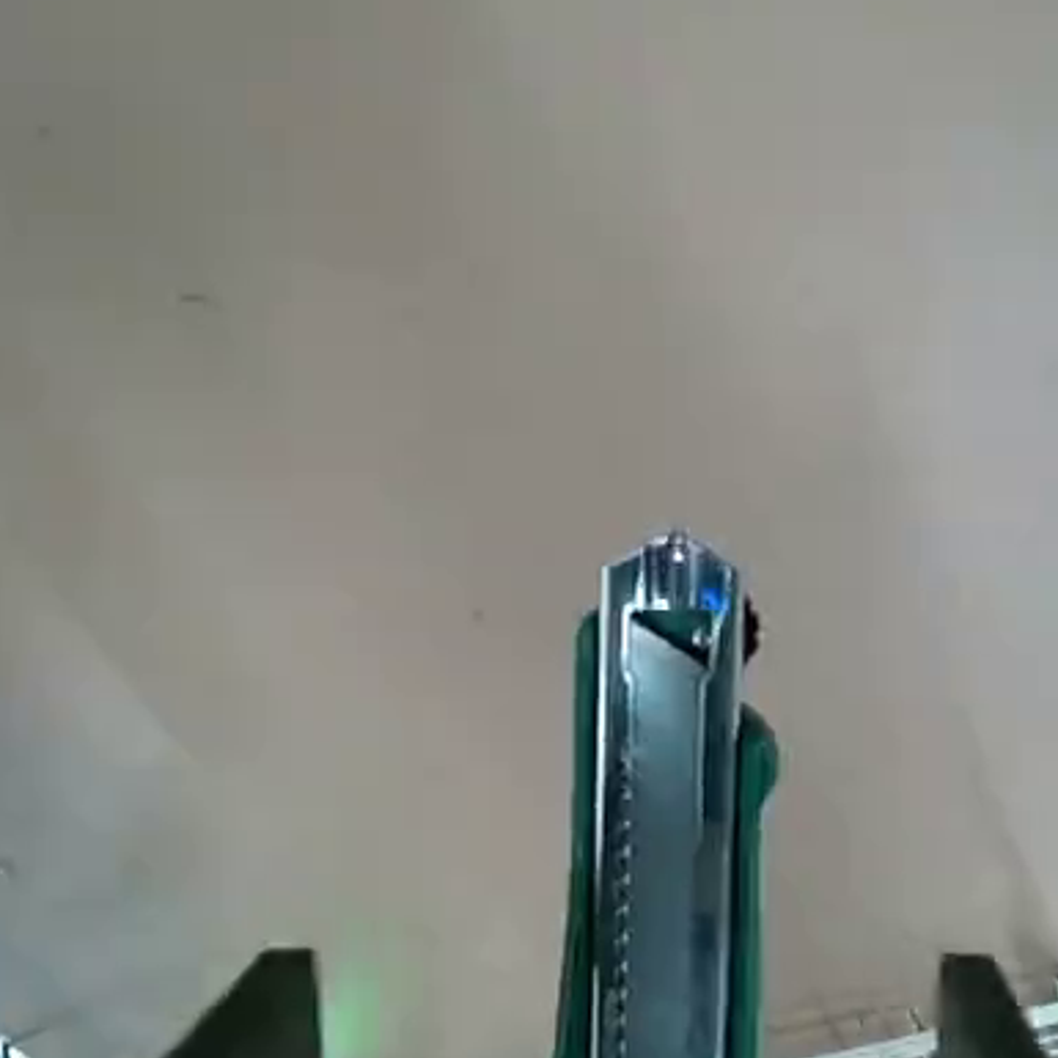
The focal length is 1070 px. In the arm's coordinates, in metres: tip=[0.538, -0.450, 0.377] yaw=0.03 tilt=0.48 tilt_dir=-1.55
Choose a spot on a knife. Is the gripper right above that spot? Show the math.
Knife: pixel (666, 888)
Spot straight below the gripper: (641, 889)
Offset right in the image ≈ 0.004 m
Offset up in the image ≈ 0.000 m
Image right, in the arm's axes = (cos(yaw), sin(yaw)) = (cos(0.03), sin(0.03)) = (1.000, 0.030)
Image up, in the arm's axes = (-sin(yaw), cos(yaw)) = (-0.030, 1.000)
Move = offset right · image right + offset up · image up = 0.004 · (1.000, 0.030) + 0.000 · (-0.030, 1.000) = (0.004, 0.000) m
Goal = tip + move = (0.538, -0.450) + (0.004, 0.000) = (0.542, -0.450) m
Length of the move = √(0.004² + 0.000²) = 0.004 m
Lined up (within 0.02 m)? 0.004 < 0.02, so yes
